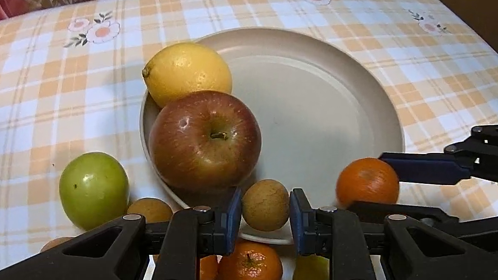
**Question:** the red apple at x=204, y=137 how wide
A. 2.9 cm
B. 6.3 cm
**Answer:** B

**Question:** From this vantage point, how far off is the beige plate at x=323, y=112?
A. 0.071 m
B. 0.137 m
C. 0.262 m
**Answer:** C

